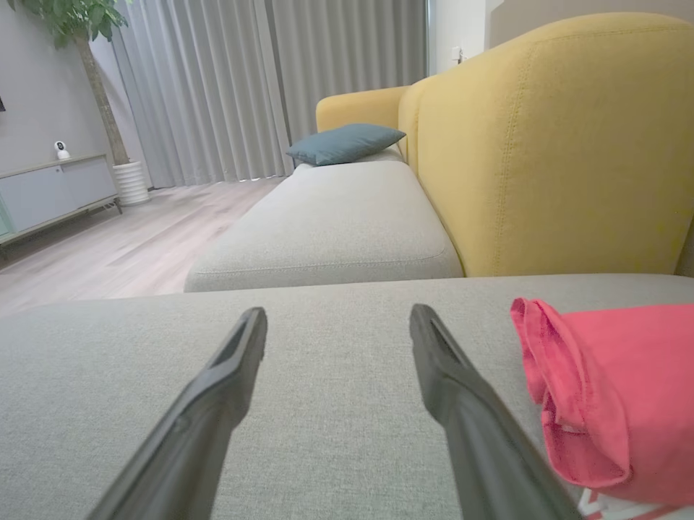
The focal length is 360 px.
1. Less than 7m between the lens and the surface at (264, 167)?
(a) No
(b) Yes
b
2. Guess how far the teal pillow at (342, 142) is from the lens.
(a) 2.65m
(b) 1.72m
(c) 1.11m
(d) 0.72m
b
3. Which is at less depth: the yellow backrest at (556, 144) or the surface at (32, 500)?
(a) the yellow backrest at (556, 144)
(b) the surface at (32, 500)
b
